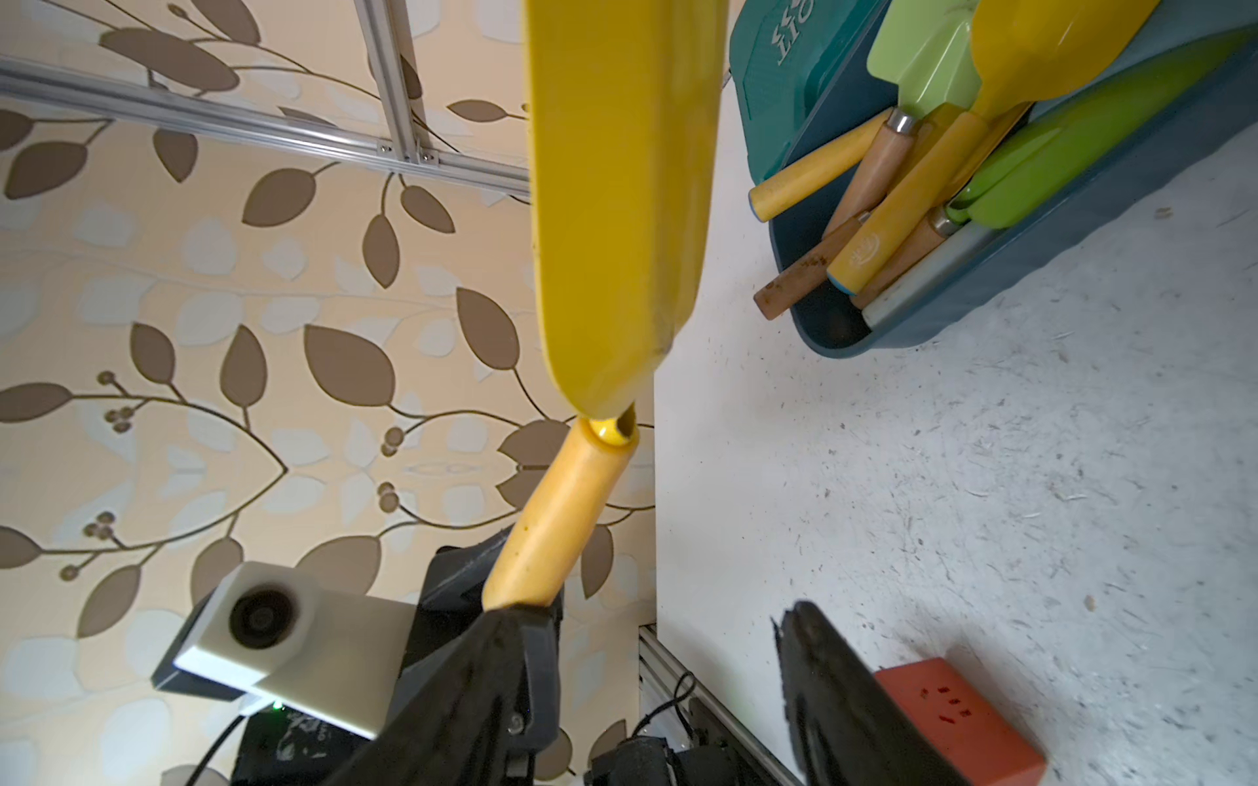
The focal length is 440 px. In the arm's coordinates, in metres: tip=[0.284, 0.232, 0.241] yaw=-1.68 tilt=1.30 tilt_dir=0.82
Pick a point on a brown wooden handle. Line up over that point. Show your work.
Brown wooden handle: at (893, 143)
Where the gripper would land: (1212, 559)
Gap right in the picture ~ -0.078 m
Gap up in the picture ~ 0.204 m
Picture right, in the arm's axes = (cos(yaw), sin(yaw)) = (cos(-1.68), sin(-1.68)) = (-0.109, -0.994)
Picture up, in the arm's axes = (-sin(yaw), cos(yaw)) = (0.994, -0.109)
Move = gap right * picture right + gap up * picture up = -0.078 * (-0.109, -0.994) + 0.204 * (0.994, -0.109) = (0.211, 0.055) m
Goal = tip + move = (0.284, 0.232) + (0.211, 0.055) = (0.495, 0.287) m
Distance to move = sqrt(0.211**2 + 0.055**2) = 0.218 m
Lined up before moving (within 0.02 m)? 0.218 >= 0.02, so no
